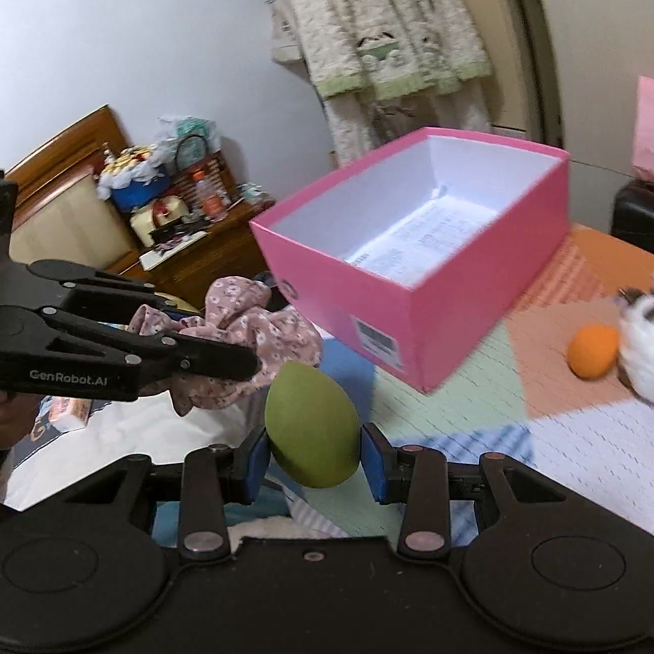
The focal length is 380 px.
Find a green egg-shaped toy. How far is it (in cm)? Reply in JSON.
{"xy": [312, 418], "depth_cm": 13.0}
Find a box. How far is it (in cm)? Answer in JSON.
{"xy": [407, 250], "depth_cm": 42.1}
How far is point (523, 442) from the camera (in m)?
0.229
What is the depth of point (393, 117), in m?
1.275
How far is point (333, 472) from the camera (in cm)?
13.4
